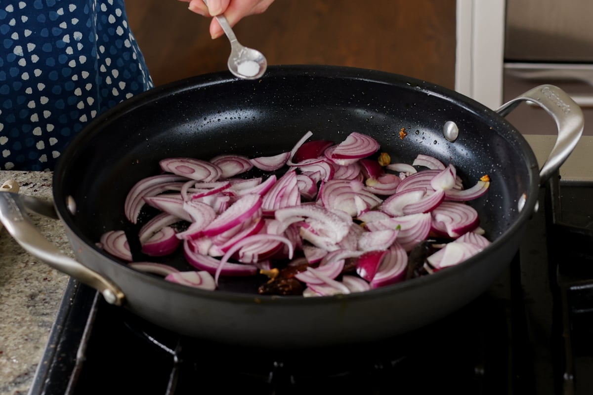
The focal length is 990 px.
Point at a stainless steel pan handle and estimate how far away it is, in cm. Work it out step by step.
Location: (561, 118)
Edge pixels: (540, 86), (565, 159)
Span in pixels = √((565 − 540)² + (159 − 86)²) = 77 px
Physical span ≈ 5.1 cm
Distance from the camera = focal length × physical span / span in pixels = 990 × 5.1 / 77 = 65.6 cm
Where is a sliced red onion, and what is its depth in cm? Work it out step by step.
Location: (245, 243)
Edge pixels: (216, 268), (285, 237)
Span in pixels = √((285 − 216)² + (268 − 237)²) = 76 px
Physical span ≈ 4.9 cm
Distance from the camera = focal length × physical span / span in pixels = 990 × 4.9 / 76 = 63.8 cm
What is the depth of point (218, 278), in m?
0.645
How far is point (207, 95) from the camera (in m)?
0.781
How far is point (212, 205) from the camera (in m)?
0.708
